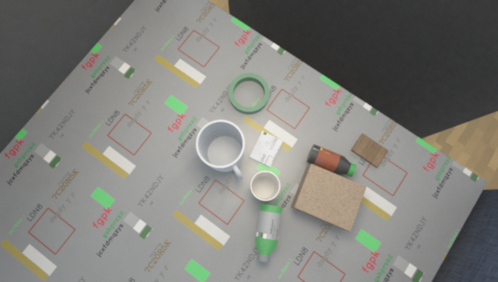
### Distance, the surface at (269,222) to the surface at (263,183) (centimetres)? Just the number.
9.9

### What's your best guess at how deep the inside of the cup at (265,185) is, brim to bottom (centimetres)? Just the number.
8.6

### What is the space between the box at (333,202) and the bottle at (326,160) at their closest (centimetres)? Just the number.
0.7

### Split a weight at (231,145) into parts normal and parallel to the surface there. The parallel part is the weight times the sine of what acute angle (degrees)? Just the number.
0

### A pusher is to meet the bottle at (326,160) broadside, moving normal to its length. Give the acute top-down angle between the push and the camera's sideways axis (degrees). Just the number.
68

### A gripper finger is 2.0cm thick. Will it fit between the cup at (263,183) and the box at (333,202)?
yes

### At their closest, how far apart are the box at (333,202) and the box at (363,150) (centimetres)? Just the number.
6.6

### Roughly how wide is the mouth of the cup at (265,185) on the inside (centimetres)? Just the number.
5.7

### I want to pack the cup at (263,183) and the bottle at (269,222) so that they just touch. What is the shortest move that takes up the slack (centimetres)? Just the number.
0.8

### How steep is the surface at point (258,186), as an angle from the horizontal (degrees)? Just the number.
0

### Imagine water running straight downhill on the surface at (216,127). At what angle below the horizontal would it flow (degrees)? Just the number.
89

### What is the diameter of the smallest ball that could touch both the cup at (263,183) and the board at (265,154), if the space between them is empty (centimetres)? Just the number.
2.2

